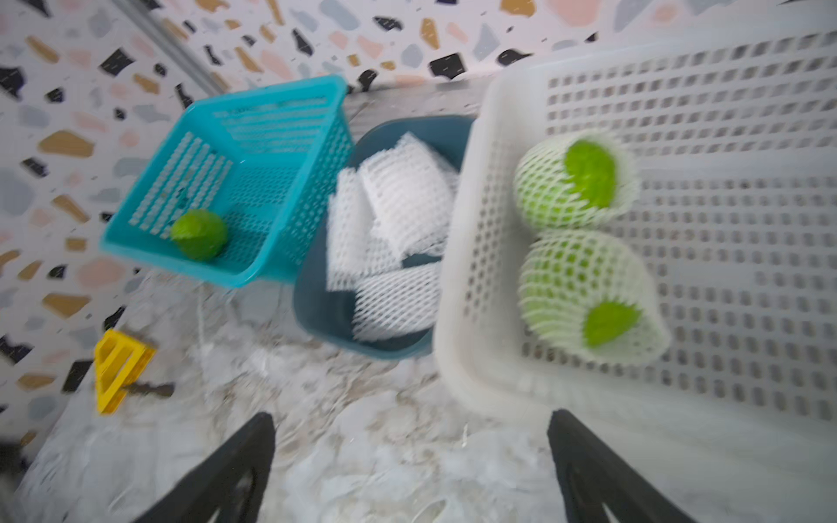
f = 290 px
| fingertips to the dark blue bin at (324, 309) (millimeters) | 233 |
